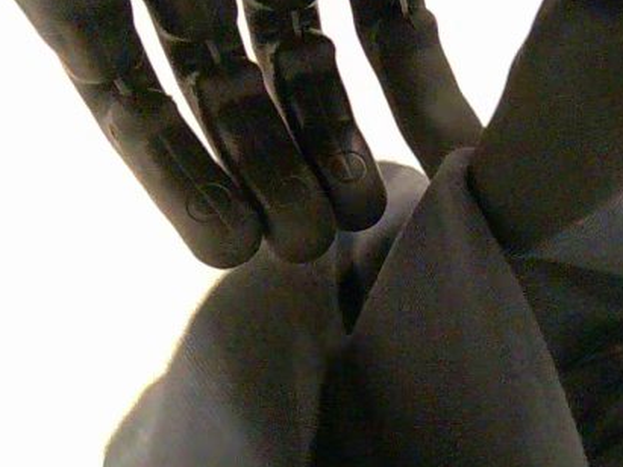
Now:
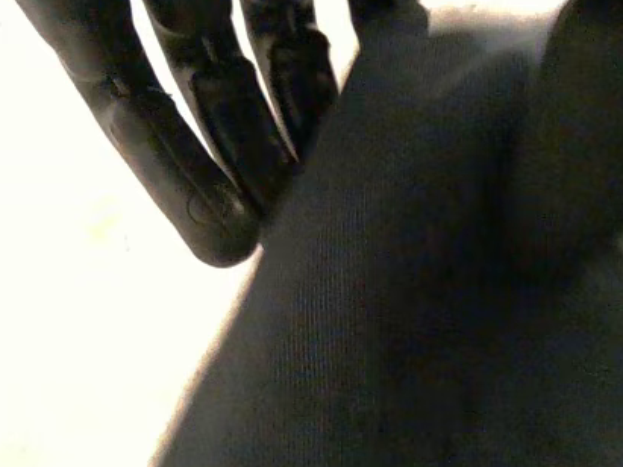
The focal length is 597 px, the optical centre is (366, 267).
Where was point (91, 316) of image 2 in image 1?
out of view
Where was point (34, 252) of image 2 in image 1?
out of view
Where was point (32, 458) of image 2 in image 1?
out of view
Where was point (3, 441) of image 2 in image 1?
out of view
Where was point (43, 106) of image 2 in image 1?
out of view
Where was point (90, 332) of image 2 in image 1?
out of view
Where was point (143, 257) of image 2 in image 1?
out of view
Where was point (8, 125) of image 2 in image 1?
out of view
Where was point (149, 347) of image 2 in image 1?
out of view
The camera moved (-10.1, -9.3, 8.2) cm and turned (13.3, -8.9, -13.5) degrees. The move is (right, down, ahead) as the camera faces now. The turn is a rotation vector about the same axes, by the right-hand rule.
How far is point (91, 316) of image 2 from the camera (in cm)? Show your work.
In image 1: out of view, so can't triangulate
Depth: about 49.0 cm
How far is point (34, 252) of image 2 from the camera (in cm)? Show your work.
In image 1: out of view, so can't triangulate
Depth: about 48.3 cm
